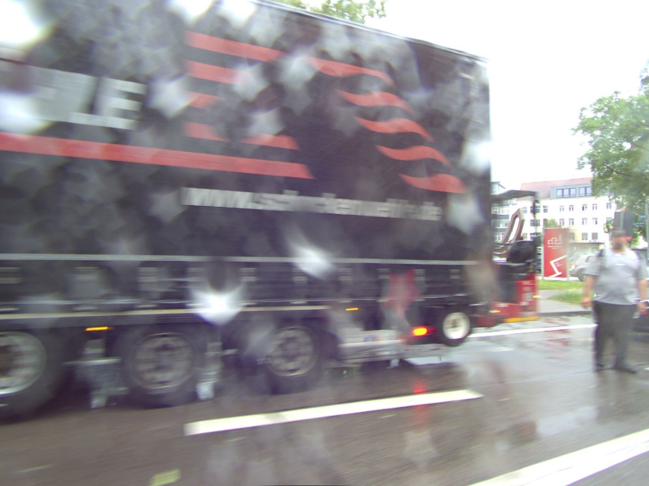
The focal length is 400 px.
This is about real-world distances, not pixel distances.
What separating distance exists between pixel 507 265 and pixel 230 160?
412 cm

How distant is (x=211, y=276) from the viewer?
12.8 feet

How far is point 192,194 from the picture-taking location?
386 cm

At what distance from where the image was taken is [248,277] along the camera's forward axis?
403cm

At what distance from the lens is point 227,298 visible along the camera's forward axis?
12.7 feet

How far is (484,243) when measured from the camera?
207 inches

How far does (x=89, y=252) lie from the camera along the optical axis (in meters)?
3.50

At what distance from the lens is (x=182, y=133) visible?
12.4 feet

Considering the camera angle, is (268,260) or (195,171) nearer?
(195,171)

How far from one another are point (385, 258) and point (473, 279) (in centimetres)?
205

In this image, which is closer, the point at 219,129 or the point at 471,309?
the point at 219,129

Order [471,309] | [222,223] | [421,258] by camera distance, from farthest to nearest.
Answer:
[471,309] → [421,258] → [222,223]

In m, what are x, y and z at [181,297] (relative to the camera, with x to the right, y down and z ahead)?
(-1.37, 0.50, 3.77)

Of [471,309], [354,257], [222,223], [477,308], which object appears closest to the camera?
[222,223]

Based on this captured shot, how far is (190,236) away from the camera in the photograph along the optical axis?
12.5 feet

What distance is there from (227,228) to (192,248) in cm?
39

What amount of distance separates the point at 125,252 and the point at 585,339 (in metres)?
5.87

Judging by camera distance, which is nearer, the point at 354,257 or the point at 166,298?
the point at 166,298

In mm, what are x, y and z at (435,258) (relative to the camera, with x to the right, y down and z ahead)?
(1374, 187, 5050)

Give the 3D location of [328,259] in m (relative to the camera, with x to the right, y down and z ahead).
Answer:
(0.04, 0.18, 4.44)

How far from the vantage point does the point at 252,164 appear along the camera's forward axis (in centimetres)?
407

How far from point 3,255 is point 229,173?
2037mm

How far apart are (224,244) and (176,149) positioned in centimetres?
99
